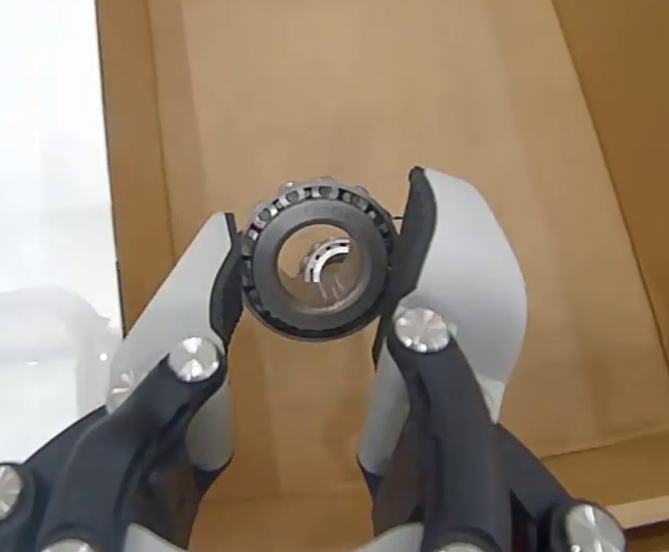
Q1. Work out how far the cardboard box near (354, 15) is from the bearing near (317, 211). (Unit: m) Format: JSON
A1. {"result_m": 0.170}

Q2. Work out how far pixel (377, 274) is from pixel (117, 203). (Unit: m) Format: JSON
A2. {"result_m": 0.103}

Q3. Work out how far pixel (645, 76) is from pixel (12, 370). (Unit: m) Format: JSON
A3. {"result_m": 0.293}

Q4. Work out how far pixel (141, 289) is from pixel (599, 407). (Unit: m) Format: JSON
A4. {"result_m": 0.184}

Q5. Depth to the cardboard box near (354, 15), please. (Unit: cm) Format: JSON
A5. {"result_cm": 24.6}

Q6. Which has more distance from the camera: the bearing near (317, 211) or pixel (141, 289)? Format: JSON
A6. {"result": "pixel (141, 289)"}

